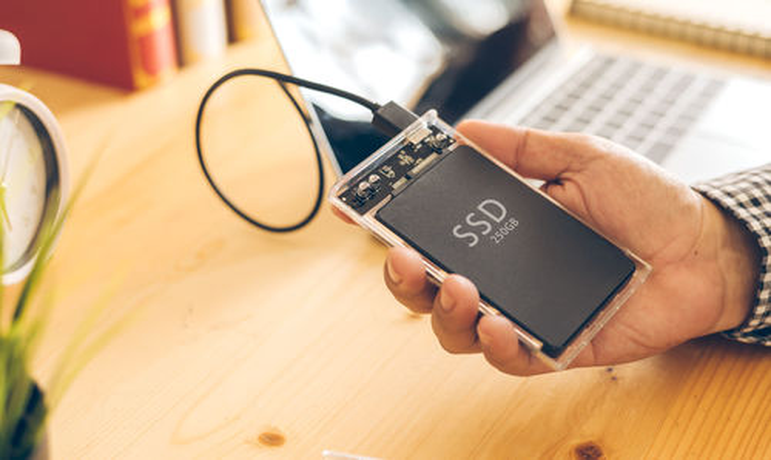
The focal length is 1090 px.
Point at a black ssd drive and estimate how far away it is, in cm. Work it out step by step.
Position in the image: (492, 236)
Opposite edges: (369, 159), (612, 311)
Size in pixels = sqrt((612 - 369)^2 + (311 - 159)^2) = 287 px
Real size: about 12.4 cm
Distance = focal length * real size / size in pixels = 1090 * 12.4 / 287 = 47.1 cm
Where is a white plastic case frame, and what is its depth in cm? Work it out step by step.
Position in the image: (440, 273)
Opposite edges: (363, 162), (603, 323)
Size in pixels = sqrt((603 - 363)^2 + (323 - 162)^2) = 289 px
Real size: about 12.5 cm
Distance = focal length * real size / size in pixels = 1090 * 12.5 / 289 = 47.1 cm
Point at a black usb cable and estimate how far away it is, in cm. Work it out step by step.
Position in the image: (380, 121)
Opposite edges: (199, 161), (406, 108)
Size in pixels = sqrt((406 - 199)^2 + (161 - 108)^2) = 214 px
Real size: about 9.8 cm
Distance = focal length * real size / size in pixels = 1090 * 9.8 / 214 = 49.9 cm
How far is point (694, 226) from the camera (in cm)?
52.4
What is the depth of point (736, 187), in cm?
53.2
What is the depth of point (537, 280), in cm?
46.2
